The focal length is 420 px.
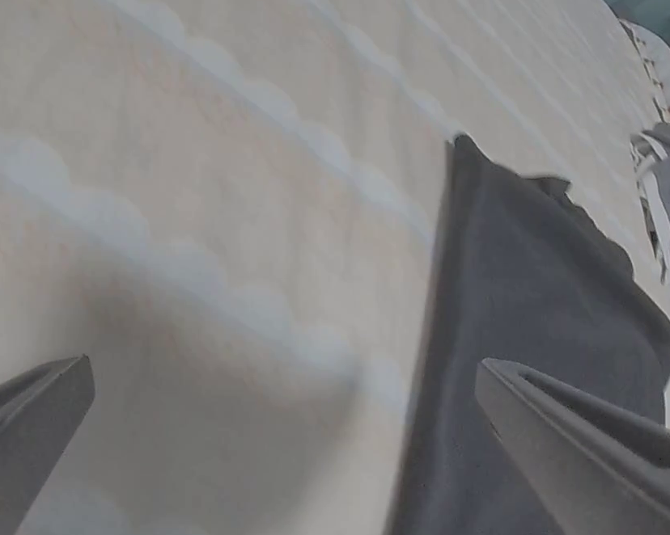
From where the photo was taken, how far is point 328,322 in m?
0.157

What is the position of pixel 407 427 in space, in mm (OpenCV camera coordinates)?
(29, 65, 170)

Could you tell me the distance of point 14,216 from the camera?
0.095m

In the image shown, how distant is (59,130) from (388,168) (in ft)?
0.464

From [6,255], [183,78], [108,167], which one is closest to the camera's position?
[6,255]

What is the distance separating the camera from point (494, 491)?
183 millimetres

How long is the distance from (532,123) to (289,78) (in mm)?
240

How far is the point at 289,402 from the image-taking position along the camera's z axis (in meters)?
0.141

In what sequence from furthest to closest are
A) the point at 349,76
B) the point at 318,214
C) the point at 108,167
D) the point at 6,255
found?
the point at 349,76 > the point at 318,214 > the point at 108,167 > the point at 6,255

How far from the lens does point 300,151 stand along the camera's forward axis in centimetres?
16.5

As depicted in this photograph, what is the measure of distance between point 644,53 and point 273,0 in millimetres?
1358

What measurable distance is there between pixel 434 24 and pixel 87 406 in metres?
0.294

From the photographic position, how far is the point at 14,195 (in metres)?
0.096

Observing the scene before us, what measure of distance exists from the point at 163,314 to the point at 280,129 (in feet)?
0.281

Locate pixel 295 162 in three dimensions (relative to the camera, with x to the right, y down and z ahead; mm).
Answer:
(-15, -41, 162)

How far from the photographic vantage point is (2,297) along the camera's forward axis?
9.0 centimetres

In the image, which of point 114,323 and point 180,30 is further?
point 180,30

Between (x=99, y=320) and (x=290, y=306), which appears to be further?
(x=290, y=306)

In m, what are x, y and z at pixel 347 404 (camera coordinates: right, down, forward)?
(0.005, 0.050, 0.155)

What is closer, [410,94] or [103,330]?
[103,330]

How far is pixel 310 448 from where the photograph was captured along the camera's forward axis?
0.465 ft

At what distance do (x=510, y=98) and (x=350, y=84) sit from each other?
0.181 m

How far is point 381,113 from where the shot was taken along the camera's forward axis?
0.202 m
